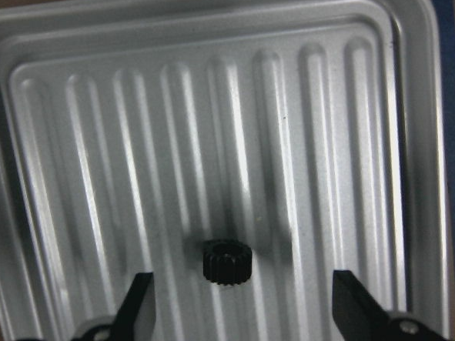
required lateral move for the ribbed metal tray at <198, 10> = Left
